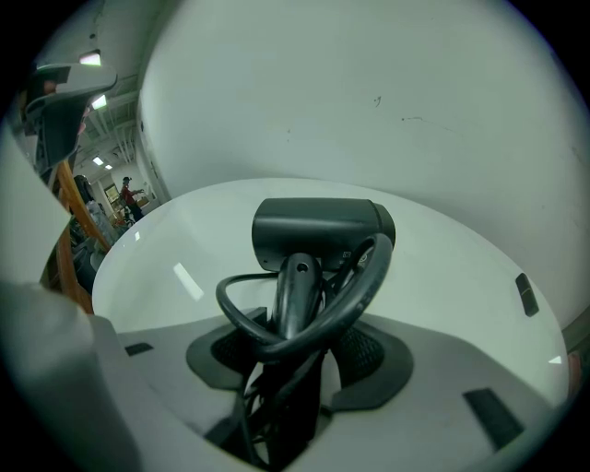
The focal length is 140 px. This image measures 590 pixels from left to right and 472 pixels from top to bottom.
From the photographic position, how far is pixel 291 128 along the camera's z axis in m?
0.347

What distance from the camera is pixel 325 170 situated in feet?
1.223

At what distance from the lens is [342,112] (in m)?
0.260

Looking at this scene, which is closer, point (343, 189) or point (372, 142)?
point (372, 142)

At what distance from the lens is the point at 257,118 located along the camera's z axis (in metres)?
0.374

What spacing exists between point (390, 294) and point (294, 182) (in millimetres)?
387

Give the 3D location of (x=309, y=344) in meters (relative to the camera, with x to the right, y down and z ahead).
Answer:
(0.006, 0.051, 0.056)

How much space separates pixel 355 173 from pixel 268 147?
0.980 ft

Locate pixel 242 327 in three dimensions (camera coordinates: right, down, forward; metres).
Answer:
(-0.030, 0.052, 0.068)

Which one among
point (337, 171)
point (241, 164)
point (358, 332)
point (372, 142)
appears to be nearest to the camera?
point (358, 332)

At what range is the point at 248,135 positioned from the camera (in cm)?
43.2

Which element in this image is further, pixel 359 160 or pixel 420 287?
pixel 359 160

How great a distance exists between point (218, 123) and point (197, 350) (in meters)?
0.747

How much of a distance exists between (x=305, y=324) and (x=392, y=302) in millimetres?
125

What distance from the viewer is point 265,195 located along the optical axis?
0.370m

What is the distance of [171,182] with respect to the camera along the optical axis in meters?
0.983

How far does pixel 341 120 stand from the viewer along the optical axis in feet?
0.894

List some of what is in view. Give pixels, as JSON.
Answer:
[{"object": "white counter", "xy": [442, 277]}]
